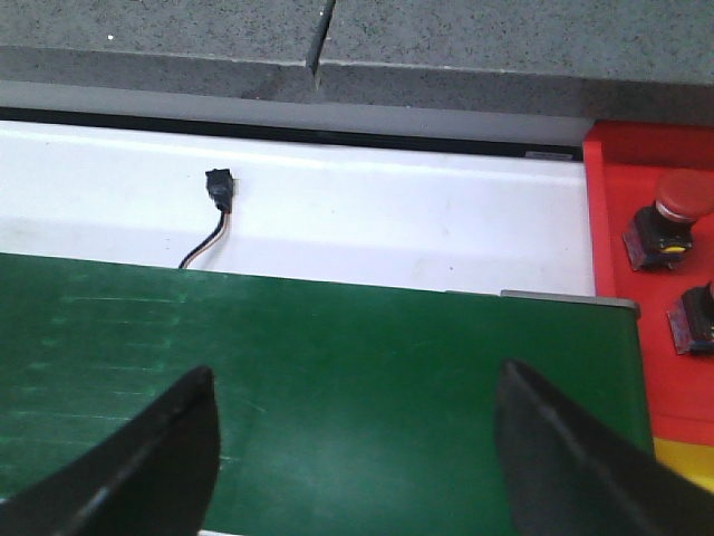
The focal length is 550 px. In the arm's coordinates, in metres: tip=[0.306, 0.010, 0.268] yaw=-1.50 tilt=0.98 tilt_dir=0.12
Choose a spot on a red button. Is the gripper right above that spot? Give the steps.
Red button: at (685, 190)
Where the gripper would land: below the picture
Offset right in the picture ≈ 0.195 m
Offset up in the picture ≈ 0.197 m
Picture right, in the arm's axes = (cos(yaw), sin(yaw)) = (cos(-1.50), sin(-1.50)) = (0.071, -0.997)
Picture up, in the arm's axes = (-sin(yaw), cos(yaw)) = (0.997, 0.071)
Move = offset right × picture right + offset up × picture up = 0.195 × (0.071, -0.997) + 0.197 × (0.997, 0.071) = (0.210, -0.180) m
Target = tip + move = (0.306, 0.010) + (0.210, -0.180) = (0.516, -0.170) m
Distance to move = √(0.210² + (-0.180)²) = 0.277 m
Lined up (within 0.02 m)? 0.277 ≥ 0.02, so no
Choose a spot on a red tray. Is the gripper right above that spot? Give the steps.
Red tray: at (628, 155)
Where the gripper would land: below the picture
Offset right in the picture ≈ 0.203 m
Offset up in the picture ≈ 0.286 m
Picture right, in the arm's axes = (cos(yaw), sin(yaw)) = (cos(-1.50), sin(-1.50)) = (0.071, -0.997)
Picture up, in the arm's axes = (-sin(yaw), cos(yaw)) = (0.997, 0.071)
Move = offset right × picture right + offset up × picture up = 0.203 × (0.071, -0.997) + 0.286 × (0.997, 0.071) = (0.300, -0.182) m
Target = tip + move = (0.306, 0.010) + (0.300, -0.182) = (0.606, -0.172) m
Distance to move = √(0.300² + (-0.182)²) = 0.351 m
Lined up (within 0.02 m)? 0.351 ≥ 0.02, so no
